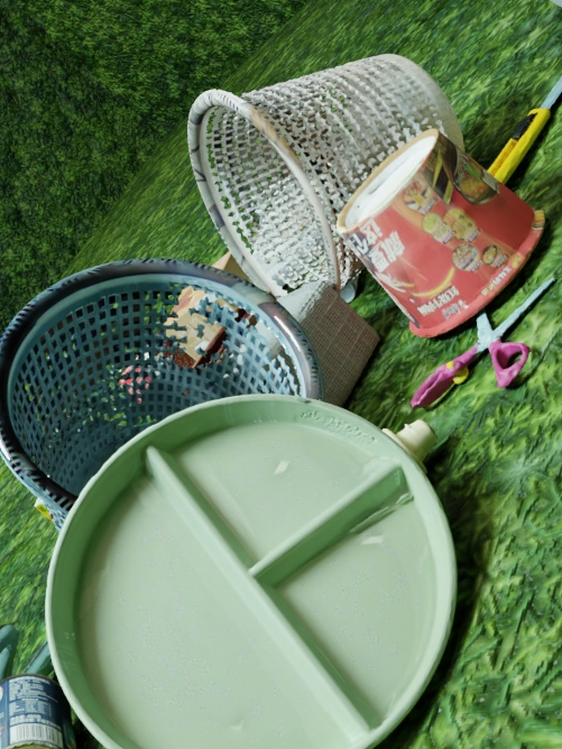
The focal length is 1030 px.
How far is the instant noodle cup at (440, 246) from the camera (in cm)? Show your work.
Edges: (416, 335), (542, 211)
Real span across the line of sight: about 13.7 cm
Apparent span = sqrt((542 - 416)^2 + (335 - 211)^2) = 177 px
Distance = focal length * real span / apparent span = 1030 * 13.7 / 177 = 79.7 cm
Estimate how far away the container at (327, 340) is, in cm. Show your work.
Edges: (275, 300), (363, 372)
Real span across the line of sight: about 9.6 cm
Apparent span = sqrt((363 - 275)^2 + (372 - 300)^2) = 114 px
Distance = focal length * real span / apparent span = 1030 * 9.6 / 114 = 86.7 cm
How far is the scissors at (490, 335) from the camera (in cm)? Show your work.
Edges: (412, 407), (555, 278)
Real span across the line of sight: about 13.3 cm
Apparent span = sqrt((555 - 412)^2 + (407 - 278)^2) = 193 px
Distance = focal length * real span / apparent span = 1030 * 13.3 / 193 = 71.0 cm
